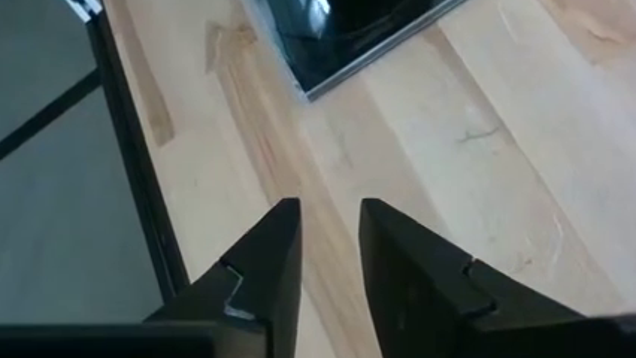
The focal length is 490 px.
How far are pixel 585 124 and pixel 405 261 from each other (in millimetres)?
173

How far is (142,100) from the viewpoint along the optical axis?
31.3cm

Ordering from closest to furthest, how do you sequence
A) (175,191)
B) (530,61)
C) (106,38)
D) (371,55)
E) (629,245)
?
(629,245), (530,61), (371,55), (175,191), (106,38)

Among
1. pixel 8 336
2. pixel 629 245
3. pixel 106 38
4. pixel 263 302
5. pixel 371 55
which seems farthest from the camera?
pixel 106 38

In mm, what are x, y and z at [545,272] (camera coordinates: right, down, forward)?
(95, 39, 212)

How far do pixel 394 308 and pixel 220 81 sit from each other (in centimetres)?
23.3

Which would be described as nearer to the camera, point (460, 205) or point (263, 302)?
point (263, 302)

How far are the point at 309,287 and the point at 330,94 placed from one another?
0.333 feet

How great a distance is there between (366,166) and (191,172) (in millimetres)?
108

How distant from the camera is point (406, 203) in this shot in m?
0.239

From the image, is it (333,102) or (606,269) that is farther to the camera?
(333,102)

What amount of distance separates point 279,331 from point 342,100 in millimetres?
206

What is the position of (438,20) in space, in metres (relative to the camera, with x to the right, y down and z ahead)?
(0.061, -0.082, 0.246)

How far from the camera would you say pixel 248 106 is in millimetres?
281

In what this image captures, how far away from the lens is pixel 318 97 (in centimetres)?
26.5

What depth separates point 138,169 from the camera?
305mm

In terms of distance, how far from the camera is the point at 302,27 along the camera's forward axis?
0.276 meters

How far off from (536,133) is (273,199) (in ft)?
0.438

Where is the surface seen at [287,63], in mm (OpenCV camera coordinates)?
(-18, -67, 276)

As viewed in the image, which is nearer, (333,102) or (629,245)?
(629,245)

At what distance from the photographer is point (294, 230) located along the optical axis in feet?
0.292

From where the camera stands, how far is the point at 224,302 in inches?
2.48

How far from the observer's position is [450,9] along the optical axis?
24.5 centimetres
